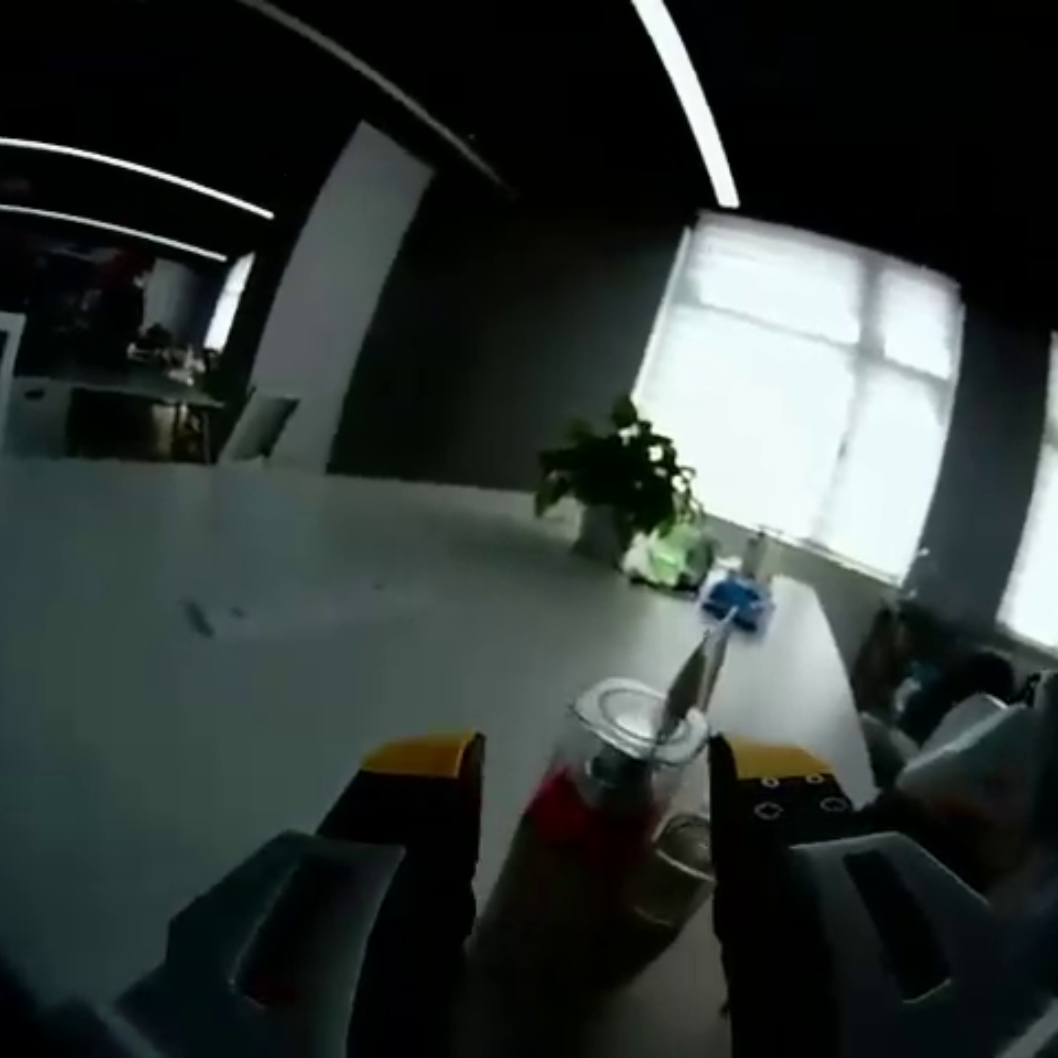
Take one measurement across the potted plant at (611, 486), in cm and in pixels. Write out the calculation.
True size ≈ 31.1 cm
Endpoints: (575, 424), (638, 533)
Apparent size = √((638 - 575)² + (533 - 424)²) = 126 px
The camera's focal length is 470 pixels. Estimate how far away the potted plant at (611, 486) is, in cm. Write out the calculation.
Distance = focal length · true size / apparent size = 470 · 31.1 / 126 = 116.0 cm
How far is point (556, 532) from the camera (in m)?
1.229
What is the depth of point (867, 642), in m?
2.059
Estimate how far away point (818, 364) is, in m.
2.168
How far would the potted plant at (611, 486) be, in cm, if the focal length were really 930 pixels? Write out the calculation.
Distance = focal length · true size / apparent size = 930 · 31.1 / 126 = 229.5 cm
